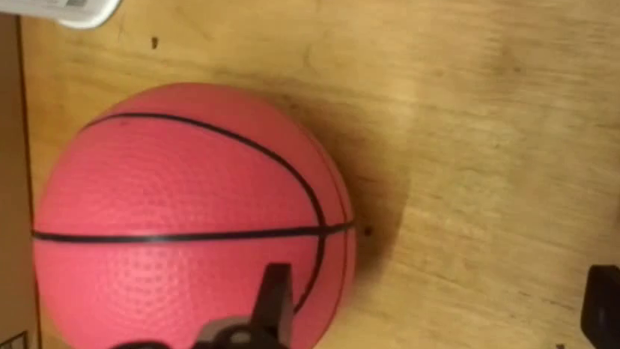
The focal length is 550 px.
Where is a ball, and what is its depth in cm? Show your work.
Pixel: (177, 183)
Edge pixels: (35, 228), (353, 214)
Span in the image = √((353 − 35)² + (228 − 214)²) = 318 px
Actual span ≈ 11.3 cm
Depth = focal length × actual span ÷ span in the image = 550 × 11.3 ÷ 318 = 19.5 cm
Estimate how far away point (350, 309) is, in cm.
27.1
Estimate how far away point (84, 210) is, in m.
0.179
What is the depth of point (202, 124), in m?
0.188
